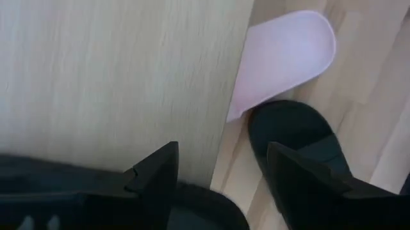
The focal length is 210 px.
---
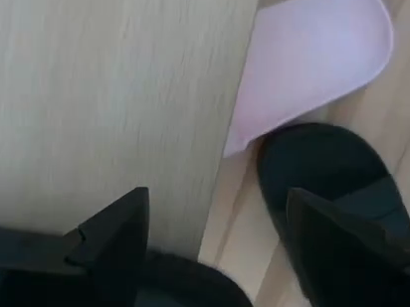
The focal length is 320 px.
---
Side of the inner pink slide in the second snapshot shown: right.
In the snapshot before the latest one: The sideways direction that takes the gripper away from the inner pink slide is left.
